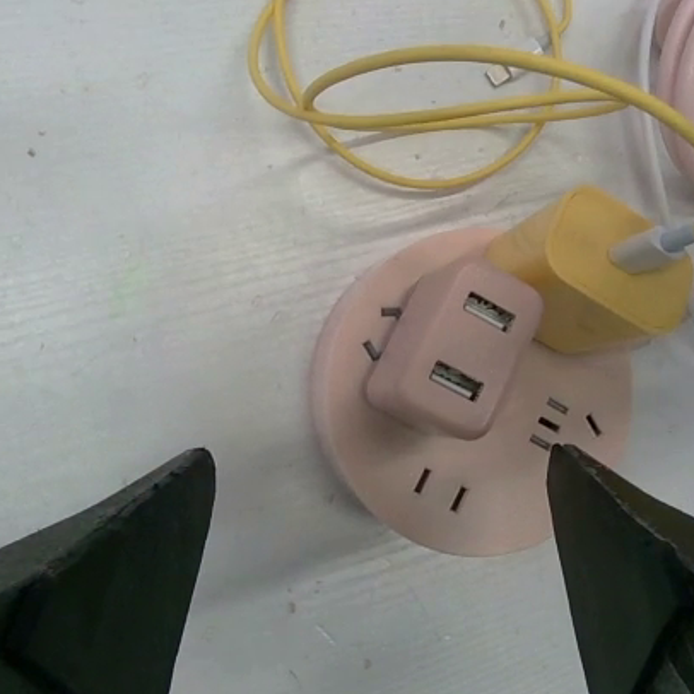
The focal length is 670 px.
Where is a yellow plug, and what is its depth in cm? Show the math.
Pixel: (600, 306)
Edge pixels: (554, 203), (638, 339)
Size in the image = sqrt((638 - 554)^2 + (339 - 203)^2) = 160 px
Physical size ≈ 4.1 cm
Distance = focal length * physical size / size in the image = 670 * 4.1 / 160 = 17.2 cm
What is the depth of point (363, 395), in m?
0.190
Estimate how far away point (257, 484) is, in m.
0.209
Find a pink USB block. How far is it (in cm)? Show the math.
Pixel: (445, 368)
Edge pixels: (417, 427), (495, 267)
Size in the image = sqrt((495 - 417)^2 + (427 - 267)^2) = 178 px
Physical size ≈ 4.1 cm
Distance = focal length * physical size / size in the image = 670 * 4.1 / 178 = 15.4 cm
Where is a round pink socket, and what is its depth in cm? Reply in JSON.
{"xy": [460, 496], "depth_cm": 19.7}
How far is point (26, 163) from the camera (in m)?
0.195
